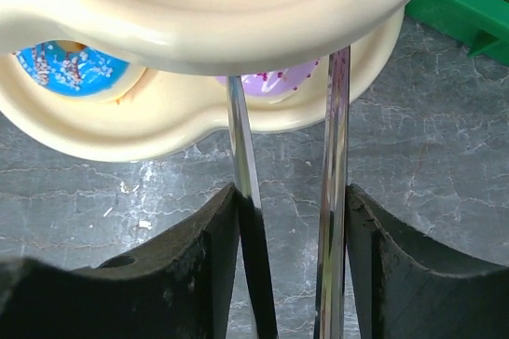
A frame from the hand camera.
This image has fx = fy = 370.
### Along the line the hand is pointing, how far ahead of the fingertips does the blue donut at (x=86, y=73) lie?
6.7 cm

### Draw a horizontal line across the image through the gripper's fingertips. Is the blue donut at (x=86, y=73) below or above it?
above

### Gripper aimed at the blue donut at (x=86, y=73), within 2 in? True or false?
false

